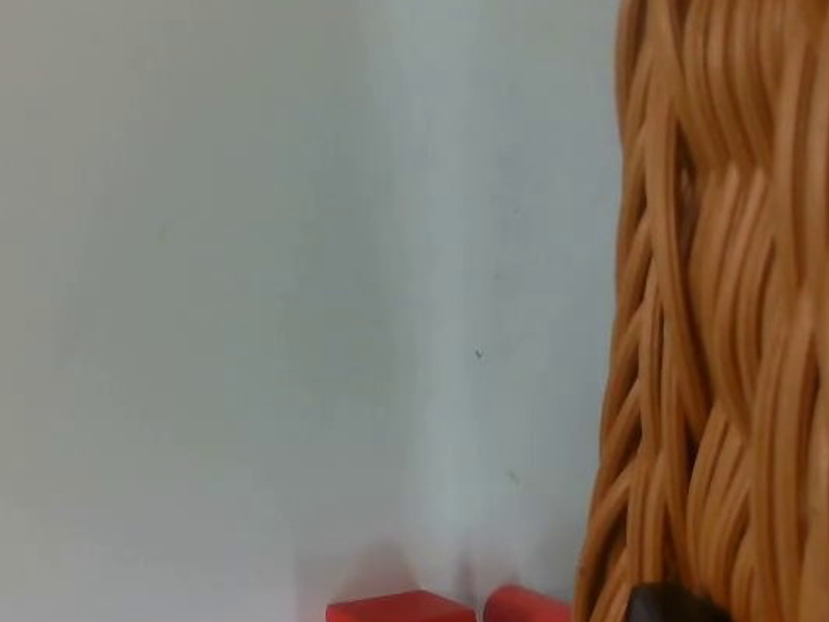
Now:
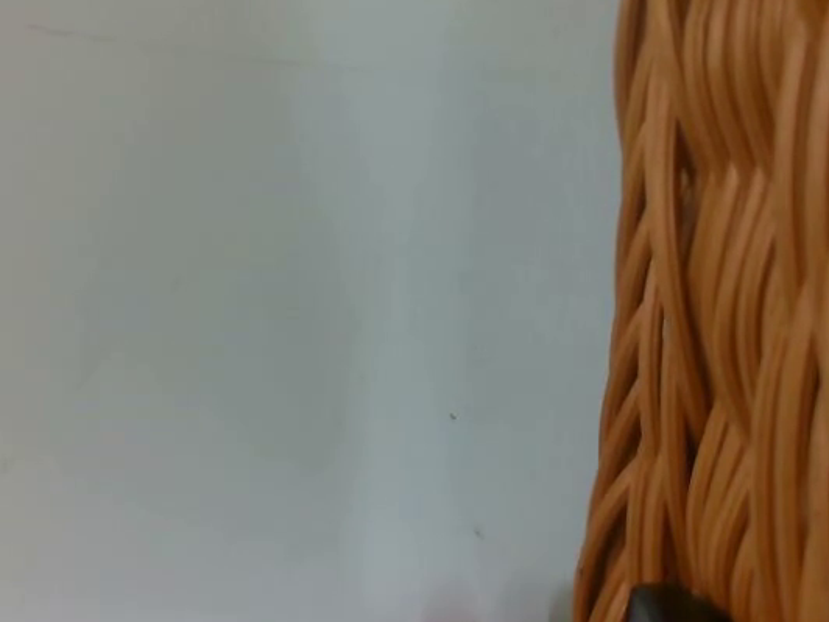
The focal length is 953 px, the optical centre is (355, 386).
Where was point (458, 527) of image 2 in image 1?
[490, 473]
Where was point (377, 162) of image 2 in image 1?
[377, 82]
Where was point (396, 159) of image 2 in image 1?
[398, 77]
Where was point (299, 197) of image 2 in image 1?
[294, 128]
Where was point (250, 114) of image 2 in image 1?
[231, 40]
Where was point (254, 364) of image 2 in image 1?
[257, 316]
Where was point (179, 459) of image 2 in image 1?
[185, 424]
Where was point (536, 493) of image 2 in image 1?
[573, 430]
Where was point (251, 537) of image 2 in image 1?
[268, 500]
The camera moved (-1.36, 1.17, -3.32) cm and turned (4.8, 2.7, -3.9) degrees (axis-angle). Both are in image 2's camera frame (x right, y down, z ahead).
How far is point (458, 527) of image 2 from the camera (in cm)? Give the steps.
Match in image 1: (490, 473)
Lens distortion: small
Corrected for the turn = (490, 473) rotated by (-4.8, -2.7, 3.9) degrees = (437, 561)
Shift in y = 561 − 527 = 34 px
Pixels from centre = 561 − 386 = 175 px
Depth = (focal length × move down − pixels from centre × move ahead) ÷ shift = (953 × 1.17 − 175 × (-3.32)) ÷ 34 = (1115.01 − (-581)) ÷ 34 = 1696.01 ÷ 34 = 49.9 cm
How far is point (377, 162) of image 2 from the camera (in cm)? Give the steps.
Match in image 1: (377, 82)
Lens distortion: small
Corrected for the turn = (377, 82) rotated by (-4.8, -2.7, 3.9) degrees = (350, 169)
Shift in x = 350 − 377 = -27 px
Pixels from centre = 350 − 355 = -5 px
Depth = (focal length × move right − pixels from centre × move ahead) ÷ shift = (953 × (-1.36) − (-5) × (-3.32)) ÷ (-27) = (-1296.08 − 16.6) ÷ (-27) = -1312.68 ÷ (-27) = 48.6 cm
